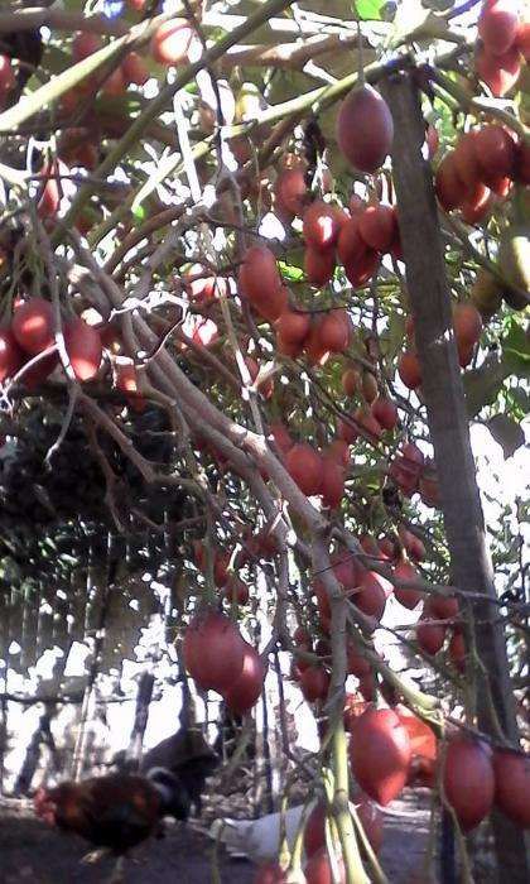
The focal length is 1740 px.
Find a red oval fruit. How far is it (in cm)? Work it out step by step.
Location: (380, 754)
Endpoints: (376, 709), (384, 806)
Size in the image = √((384 − 376)² + (806 − 709)²) = 97 px
True size ≈ 6.8 cm
Distance = focal length × true size / size in the image = 1740 × 6.8 / 97 = 122.0 cm
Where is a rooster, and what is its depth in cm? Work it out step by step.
Location: (115, 808)
Endpoints: (37, 815), (189, 802)
Size in the image = √((189 − 37)² + (815 − 802)²) = 153 px
True size ≈ 35.1 cm
Distance = focal length × true size / size in the image = 1740 × 35.1 / 153 = 399.2 cm
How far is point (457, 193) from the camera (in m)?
1.479
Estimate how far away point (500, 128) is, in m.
1.451
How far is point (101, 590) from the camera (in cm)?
436.1
